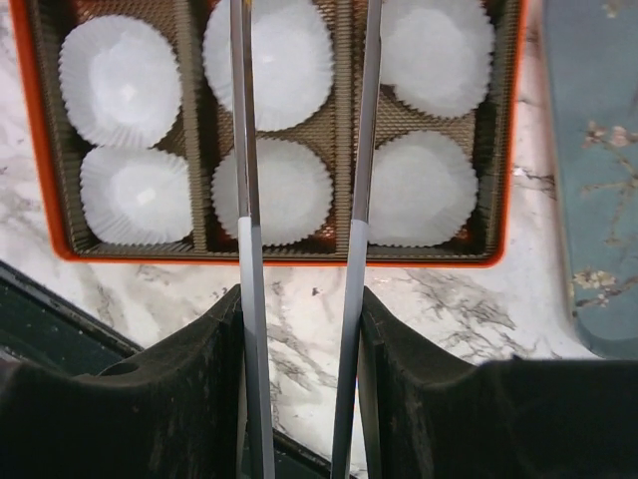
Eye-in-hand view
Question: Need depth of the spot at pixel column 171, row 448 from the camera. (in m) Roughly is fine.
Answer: Close to 0.06 m.

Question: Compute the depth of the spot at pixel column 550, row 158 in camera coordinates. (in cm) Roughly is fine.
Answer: Looks like 29 cm.

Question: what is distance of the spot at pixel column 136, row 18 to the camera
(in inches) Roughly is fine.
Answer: It's 11 in away.

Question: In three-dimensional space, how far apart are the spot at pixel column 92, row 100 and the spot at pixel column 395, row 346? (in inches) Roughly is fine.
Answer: They're about 12 in apart.

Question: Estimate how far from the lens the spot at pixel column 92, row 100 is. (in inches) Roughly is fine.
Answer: Somewhere near 12 in.

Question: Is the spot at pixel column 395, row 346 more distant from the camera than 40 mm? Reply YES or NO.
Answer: YES

